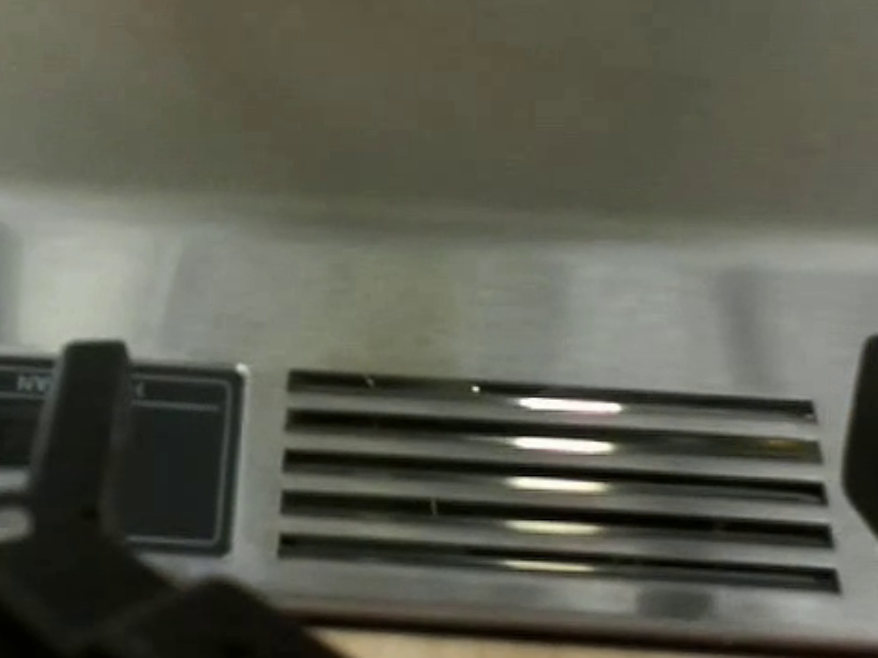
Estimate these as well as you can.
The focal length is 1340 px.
**Question:** I'd like the real length of the slotted steel vent seen at 449,475, please.
(A) 0.040 m
(B) 0.081 m
**Answer:** (B) 0.081 m

**Question:** Ignore everything else; how wide is the slotted steel vent seen at 449,475?
**Answer:** 0.029 m

**Question:** the depth at the slotted steel vent seen at 449,475?
(A) 0.345 m
(B) 0.203 m
**Answer:** (B) 0.203 m

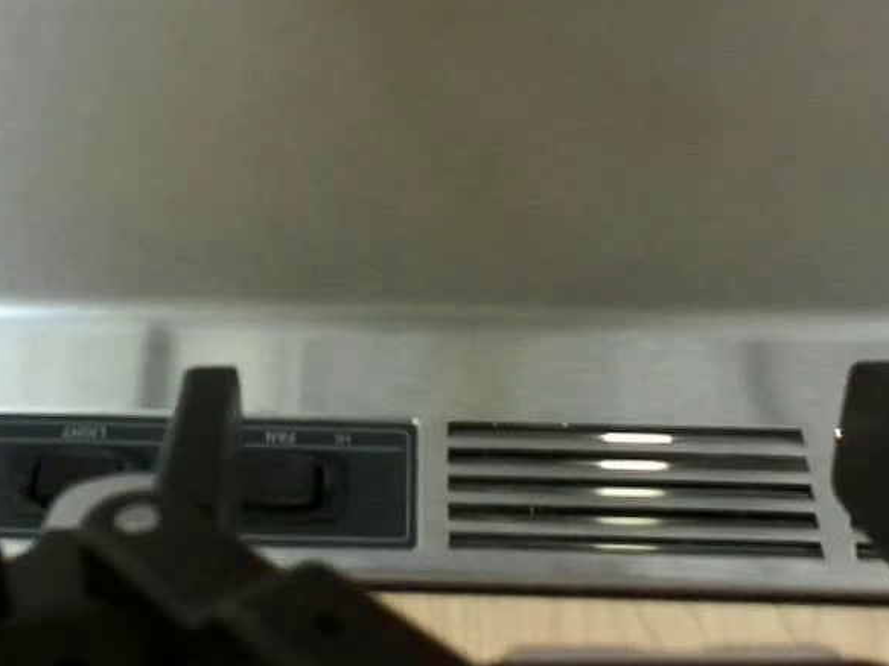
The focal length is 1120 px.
**Question:** the depth at the slotted steel vent seen at 559,488?
(A) 0.154 m
(B) 0.419 m
(C) 0.254 m
**Answer:** (C) 0.254 m

